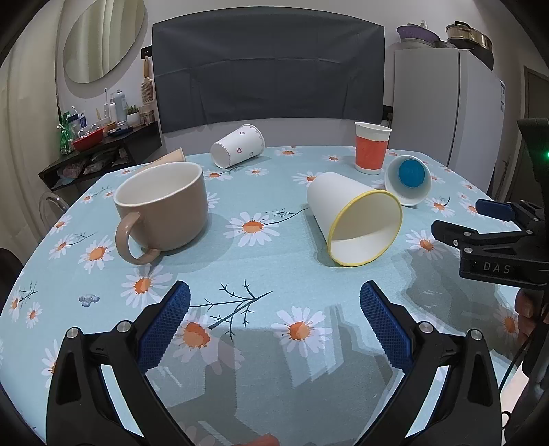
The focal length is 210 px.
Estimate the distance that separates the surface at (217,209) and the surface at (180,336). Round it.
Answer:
17 cm
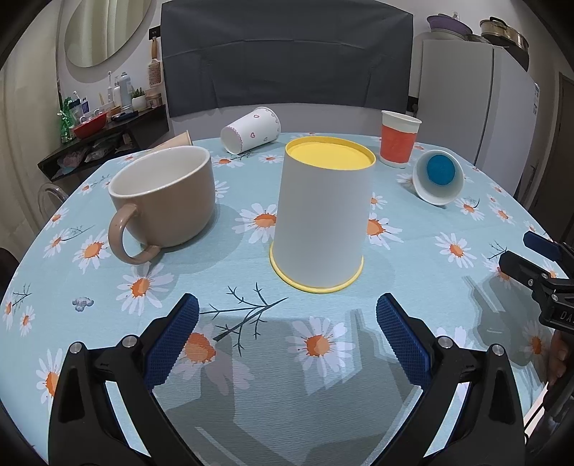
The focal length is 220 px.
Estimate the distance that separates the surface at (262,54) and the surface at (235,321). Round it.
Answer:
98 cm
